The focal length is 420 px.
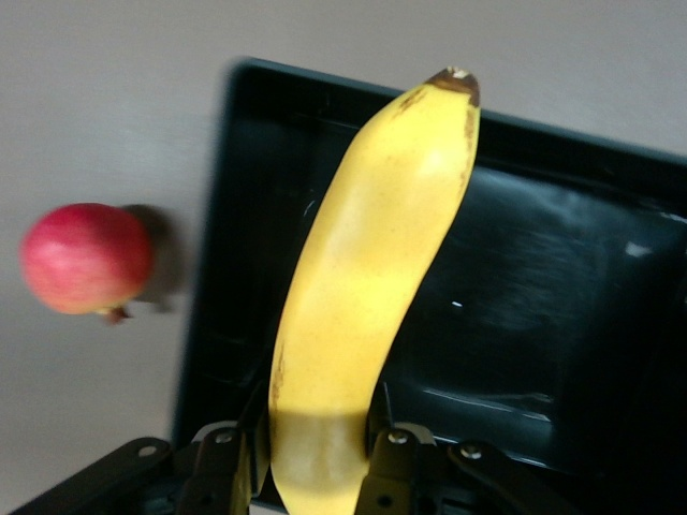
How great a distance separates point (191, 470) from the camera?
10.9 centimetres

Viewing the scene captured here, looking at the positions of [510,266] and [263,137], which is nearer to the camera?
[263,137]

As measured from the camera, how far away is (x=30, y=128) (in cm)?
31.5

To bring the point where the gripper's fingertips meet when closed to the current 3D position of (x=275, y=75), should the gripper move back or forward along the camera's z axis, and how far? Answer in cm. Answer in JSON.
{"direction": "forward", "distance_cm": 3.9}

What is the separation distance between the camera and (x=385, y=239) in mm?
111

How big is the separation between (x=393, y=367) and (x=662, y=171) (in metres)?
0.212

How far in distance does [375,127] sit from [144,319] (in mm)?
294

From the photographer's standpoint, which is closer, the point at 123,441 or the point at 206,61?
the point at 206,61

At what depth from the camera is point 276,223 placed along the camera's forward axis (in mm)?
308

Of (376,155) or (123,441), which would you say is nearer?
(376,155)

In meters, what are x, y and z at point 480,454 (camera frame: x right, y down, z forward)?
(0.035, 0.050, 0.107)

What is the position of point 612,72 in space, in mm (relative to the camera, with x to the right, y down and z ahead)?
(173, -124, 269)

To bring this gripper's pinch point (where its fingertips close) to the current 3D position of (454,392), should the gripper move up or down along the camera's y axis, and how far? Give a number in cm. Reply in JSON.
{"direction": "down", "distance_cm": 3.9}

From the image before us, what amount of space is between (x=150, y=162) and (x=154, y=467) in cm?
26.2

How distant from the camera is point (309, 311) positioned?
11.8 cm

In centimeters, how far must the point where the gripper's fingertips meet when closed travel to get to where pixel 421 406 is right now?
18.5

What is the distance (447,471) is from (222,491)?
0.188 ft

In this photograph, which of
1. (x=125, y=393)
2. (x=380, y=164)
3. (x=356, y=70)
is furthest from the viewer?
(x=125, y=393)

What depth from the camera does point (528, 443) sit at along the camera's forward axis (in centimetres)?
32.6

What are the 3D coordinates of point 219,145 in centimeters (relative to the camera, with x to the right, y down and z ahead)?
(-6.3, -5.8, 20.5)

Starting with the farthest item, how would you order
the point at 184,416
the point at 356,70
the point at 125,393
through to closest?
the point at 125,393 → the point at 356,70 → the point at 184,416

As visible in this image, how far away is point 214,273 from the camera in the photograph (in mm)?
238

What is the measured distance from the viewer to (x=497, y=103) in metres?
0.280

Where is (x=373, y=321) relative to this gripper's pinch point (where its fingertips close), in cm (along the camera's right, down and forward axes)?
(1.8, -4.5, -4.6)

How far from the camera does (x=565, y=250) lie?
294mm

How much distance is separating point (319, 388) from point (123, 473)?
5.3 centimetres

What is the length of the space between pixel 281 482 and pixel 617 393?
11.28 inches
